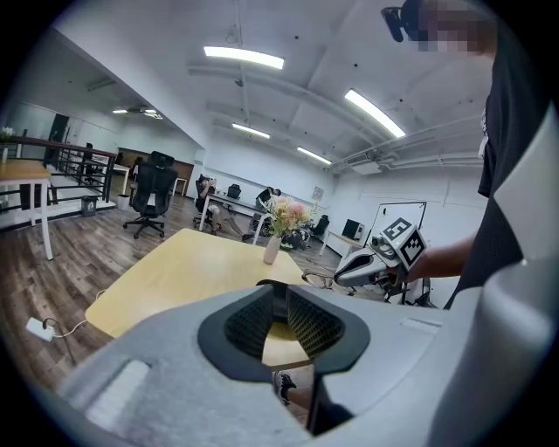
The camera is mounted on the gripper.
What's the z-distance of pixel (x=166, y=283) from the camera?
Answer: 0.26m
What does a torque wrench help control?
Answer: How tightly a bolt is turned
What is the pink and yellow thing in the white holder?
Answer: It is a bunch of flowers in a vase.
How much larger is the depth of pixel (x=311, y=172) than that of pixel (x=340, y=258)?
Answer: 1.46m
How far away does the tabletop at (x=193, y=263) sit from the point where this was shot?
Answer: 0.39m
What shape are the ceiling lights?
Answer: The ceiling lights are long, thin rectangles.
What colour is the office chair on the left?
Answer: The office chair on the left is black.
